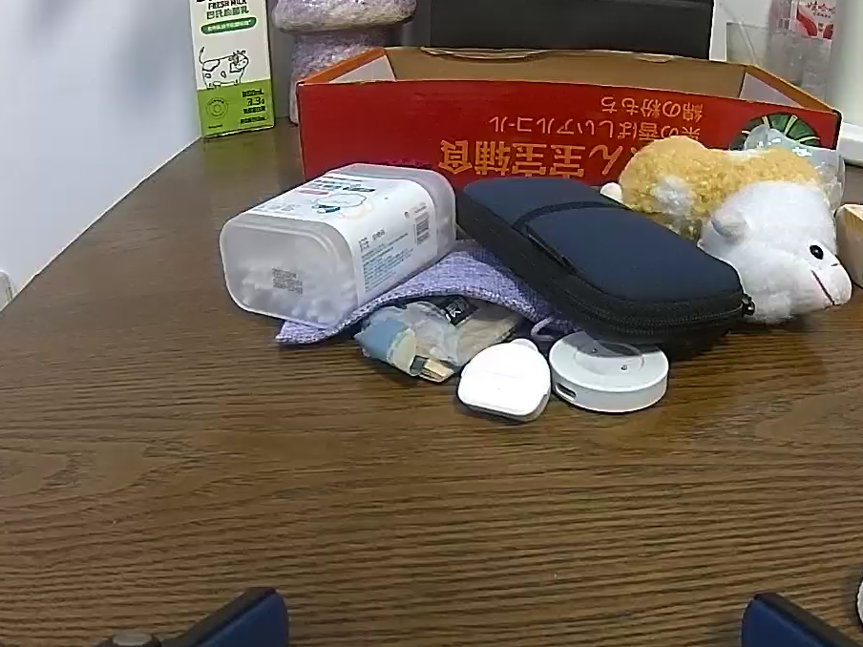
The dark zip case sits 9in from the camera.
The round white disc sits 9in from the camera.
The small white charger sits 9in from the camera.
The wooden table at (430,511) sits 7in from the camera.
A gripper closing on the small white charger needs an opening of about 1in.
